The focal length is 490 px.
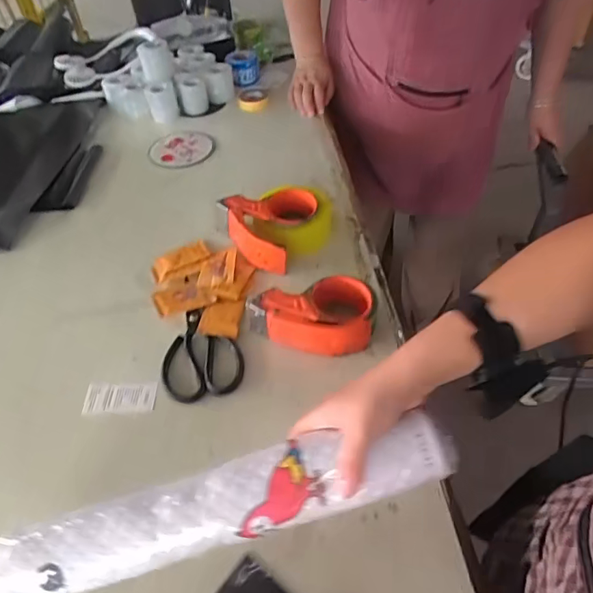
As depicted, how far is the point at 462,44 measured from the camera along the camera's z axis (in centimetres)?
85.3

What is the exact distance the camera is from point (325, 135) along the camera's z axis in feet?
3.297

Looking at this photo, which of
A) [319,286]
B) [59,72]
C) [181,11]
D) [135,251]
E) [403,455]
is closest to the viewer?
[403,455]

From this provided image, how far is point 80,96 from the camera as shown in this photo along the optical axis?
114.6 cm

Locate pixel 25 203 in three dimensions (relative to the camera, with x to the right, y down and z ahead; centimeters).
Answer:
(-48.5, -16.7, 84.3)

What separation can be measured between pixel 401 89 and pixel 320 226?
420 mm

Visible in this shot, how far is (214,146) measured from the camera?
1.000 m

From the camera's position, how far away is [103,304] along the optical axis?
718 millimetres

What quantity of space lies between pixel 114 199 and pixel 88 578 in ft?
2.116

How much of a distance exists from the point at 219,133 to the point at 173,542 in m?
0.831

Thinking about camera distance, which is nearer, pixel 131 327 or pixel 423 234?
pixel 131 327

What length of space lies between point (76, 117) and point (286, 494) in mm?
1050

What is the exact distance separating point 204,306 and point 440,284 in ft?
4.008

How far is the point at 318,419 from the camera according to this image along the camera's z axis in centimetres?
45.0

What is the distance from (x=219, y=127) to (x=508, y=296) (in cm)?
78.9

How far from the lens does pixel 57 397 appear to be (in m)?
0.642

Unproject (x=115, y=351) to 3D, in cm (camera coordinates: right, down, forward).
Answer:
(-25.0, 7.6, 66.0)

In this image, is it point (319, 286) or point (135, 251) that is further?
point (135, 251)

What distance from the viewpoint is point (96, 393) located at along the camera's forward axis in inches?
23.55

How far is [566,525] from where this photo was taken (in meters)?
0.414

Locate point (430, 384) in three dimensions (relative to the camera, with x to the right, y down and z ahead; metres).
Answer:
(0.117, 0.077, 0.431)

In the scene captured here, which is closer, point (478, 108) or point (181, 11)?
point (478, 108)

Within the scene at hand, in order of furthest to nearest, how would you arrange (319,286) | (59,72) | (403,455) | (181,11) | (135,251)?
(181,11) > (59,72) > (135,251) > (319,286) > (403,455)
